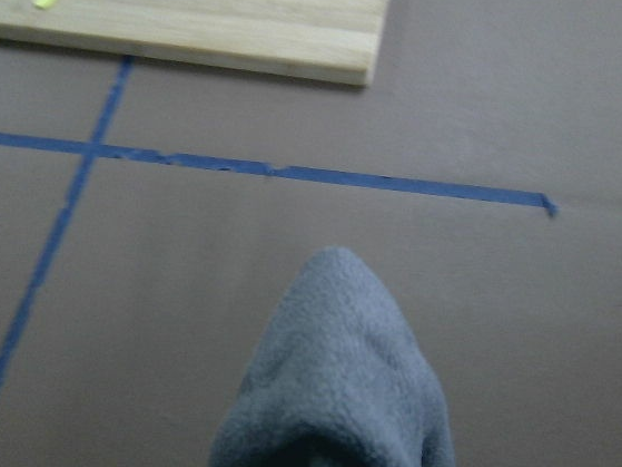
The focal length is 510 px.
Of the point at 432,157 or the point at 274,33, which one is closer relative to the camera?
the point at 432,157

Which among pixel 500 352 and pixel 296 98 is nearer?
pixel 500 352

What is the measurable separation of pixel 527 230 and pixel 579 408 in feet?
0.341

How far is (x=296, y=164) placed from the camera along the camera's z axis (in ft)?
1.109

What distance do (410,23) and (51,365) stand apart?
329mm

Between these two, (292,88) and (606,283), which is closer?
(606,283)

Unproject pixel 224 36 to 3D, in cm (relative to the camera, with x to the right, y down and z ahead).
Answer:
(-6.2, -14.0, 36.8)

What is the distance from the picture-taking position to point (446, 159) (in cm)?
33.3

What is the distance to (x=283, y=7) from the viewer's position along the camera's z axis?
14.84 inches

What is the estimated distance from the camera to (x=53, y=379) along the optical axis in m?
0.290

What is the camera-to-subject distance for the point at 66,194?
337 millimetres

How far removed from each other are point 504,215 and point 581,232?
46mm

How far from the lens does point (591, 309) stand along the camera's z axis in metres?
0.291

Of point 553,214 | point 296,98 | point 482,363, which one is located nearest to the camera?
point 482,363

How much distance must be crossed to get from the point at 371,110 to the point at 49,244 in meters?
0.226

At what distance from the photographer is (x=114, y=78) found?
1.223 feet

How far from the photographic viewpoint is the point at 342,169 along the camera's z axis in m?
0.335

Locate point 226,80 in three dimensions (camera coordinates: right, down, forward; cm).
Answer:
(-6.0, -10.8, 36.9)

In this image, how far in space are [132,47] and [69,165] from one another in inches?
3.96

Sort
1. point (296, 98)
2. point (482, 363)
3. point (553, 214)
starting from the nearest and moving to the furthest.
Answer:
point (482, 363), point (553, 214), point (296, 98)

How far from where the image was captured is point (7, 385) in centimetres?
29.1

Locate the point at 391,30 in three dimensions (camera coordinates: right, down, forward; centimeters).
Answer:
(5.8, -14.8, 37.7)

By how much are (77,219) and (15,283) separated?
0.053 meters
